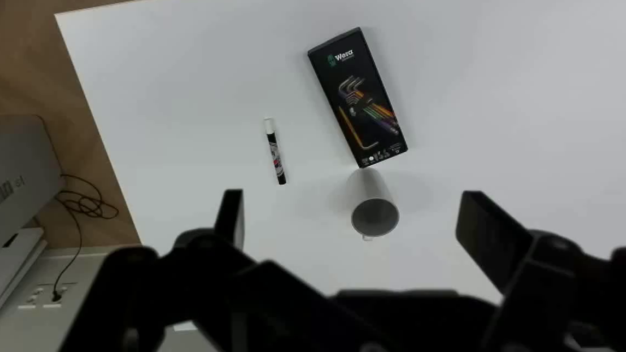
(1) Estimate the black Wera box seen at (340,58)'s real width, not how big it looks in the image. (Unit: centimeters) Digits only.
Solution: 9.7
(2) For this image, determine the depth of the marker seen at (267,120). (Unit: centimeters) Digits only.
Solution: 78.0
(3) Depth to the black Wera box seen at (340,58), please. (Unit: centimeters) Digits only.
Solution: 68.4
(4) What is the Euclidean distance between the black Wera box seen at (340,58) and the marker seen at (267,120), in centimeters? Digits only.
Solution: 18.7
